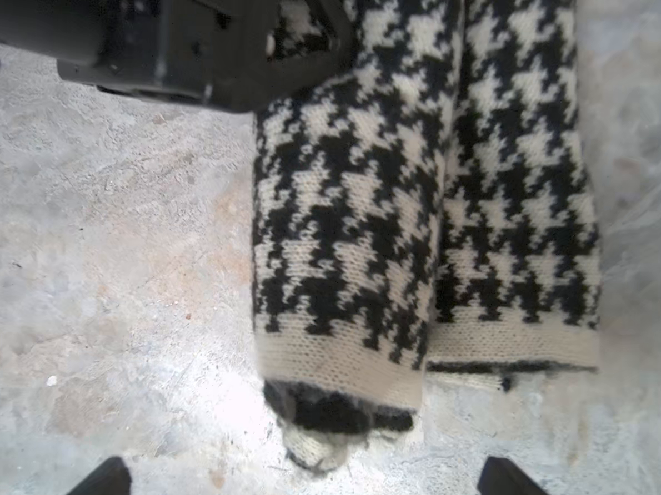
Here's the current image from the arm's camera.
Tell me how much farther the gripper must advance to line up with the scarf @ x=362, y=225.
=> Along the tool axis, the scarf @ x=362, y=225 sits beyond the tool tip by 6.6 cm.
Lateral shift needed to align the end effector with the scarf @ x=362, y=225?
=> The side offset from the fingertips to the scarf @ x=362, y=225 works out to 2.0 cm to the right.
